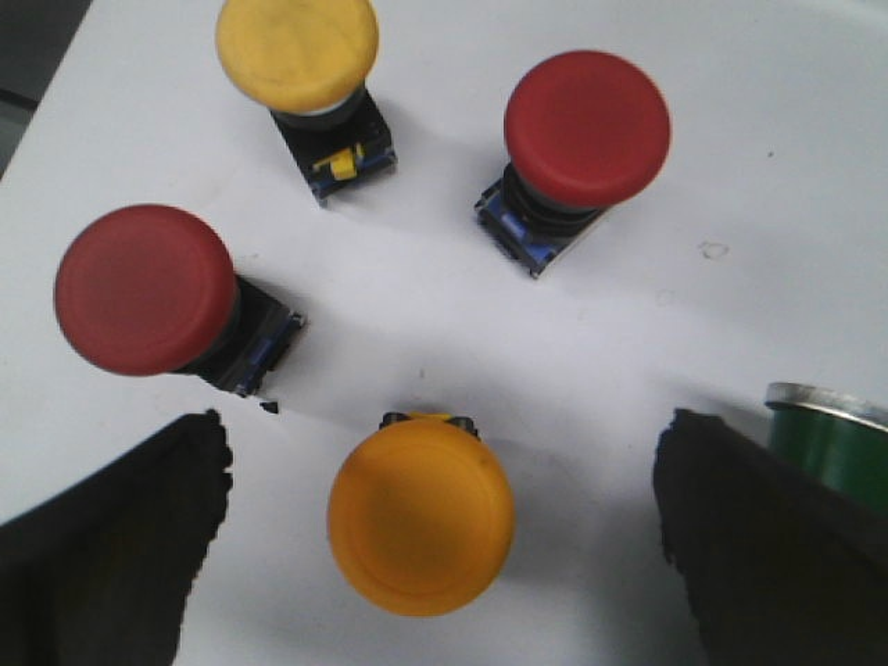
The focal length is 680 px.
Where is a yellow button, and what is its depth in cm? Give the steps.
Location: (297, 54)
Opposite edges: (219, 56), (375, 56)
Size in pixels = 375 − 219 = 156 px
Actual size ≈ 3.6 cm
Depth = focal length × actual size ÷ size in pixels = 680 × 3.6 ÷ 156 = 15.7 cm
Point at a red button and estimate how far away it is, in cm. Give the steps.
Location: (146, 287)
Opposite edges: (56, 290), (235, 290)
Size in pixels = 235 − 56 = 179 px
Actual size ≈ 3.8 cm
Depth = focal length × actual size ÷ size in pixels = 680 × 3.8 ÷ 179 = 14.4 cm
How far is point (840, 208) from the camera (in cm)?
23.1
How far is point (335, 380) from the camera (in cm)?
21.9
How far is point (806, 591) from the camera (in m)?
0.074
